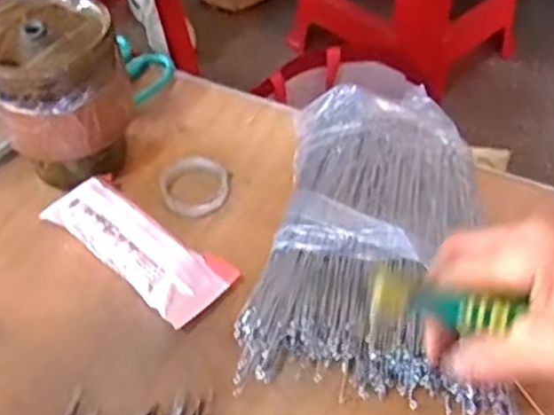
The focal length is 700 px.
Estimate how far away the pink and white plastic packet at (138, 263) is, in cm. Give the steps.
Edge pixels: (74, 188), (213, 302)
True span: about 11.2 cm
Apparent span = sqrt((213 - 74)^2 + (302 - 188)^2) = 180 px
Depth = focal length * true span / apparent span = 700 * 11.2 / 180 = 43.6 cm
